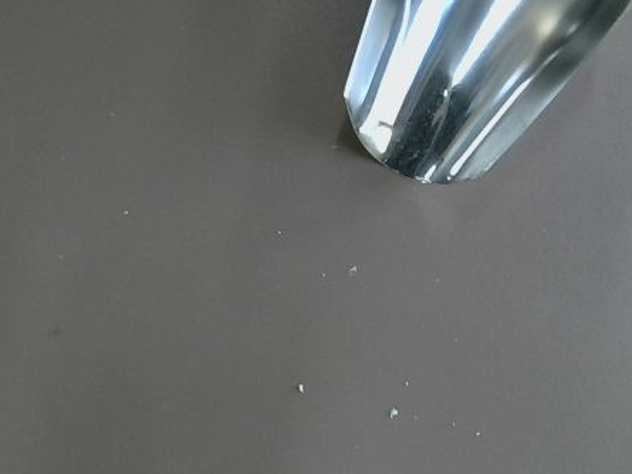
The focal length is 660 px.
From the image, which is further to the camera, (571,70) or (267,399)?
(267,399)

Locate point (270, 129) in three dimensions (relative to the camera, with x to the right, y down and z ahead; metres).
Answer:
(-0.020, -0.048, 0.291)

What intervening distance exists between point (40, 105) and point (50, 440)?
5.68 inches

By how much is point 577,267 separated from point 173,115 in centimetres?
19.0

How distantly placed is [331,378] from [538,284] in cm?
9.9

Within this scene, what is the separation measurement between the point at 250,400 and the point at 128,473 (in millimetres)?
59

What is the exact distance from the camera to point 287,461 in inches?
11.14

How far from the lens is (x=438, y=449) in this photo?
281 millimetres

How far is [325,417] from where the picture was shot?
0.283 metres

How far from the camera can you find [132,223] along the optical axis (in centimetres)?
29.1

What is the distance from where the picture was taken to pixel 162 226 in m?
0.290

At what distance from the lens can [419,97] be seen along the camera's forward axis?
0.893 feet

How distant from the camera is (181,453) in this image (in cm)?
28.5

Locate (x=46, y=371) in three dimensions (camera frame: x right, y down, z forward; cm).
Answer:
(-11.4, 5.7, 28.8)

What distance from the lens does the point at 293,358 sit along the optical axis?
0.935 feet

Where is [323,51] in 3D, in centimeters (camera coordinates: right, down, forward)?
(0.3, -8.3, 29.2)

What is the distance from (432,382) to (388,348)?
0.024m

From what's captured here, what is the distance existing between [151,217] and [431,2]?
0.150 m

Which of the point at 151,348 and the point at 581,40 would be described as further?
the point at 151,348

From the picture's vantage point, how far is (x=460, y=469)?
0.280 meters
